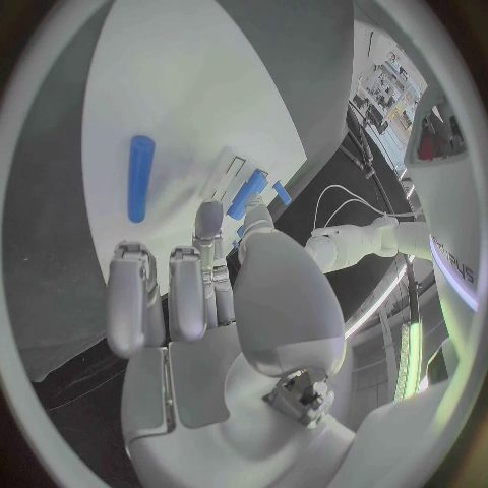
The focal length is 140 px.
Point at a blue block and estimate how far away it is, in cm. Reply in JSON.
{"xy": [258, 182], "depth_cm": 16.3}
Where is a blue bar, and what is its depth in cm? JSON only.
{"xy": [141, 146], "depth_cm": 5.8}
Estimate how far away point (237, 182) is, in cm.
17.3
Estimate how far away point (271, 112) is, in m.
0.121
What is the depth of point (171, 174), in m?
0.102
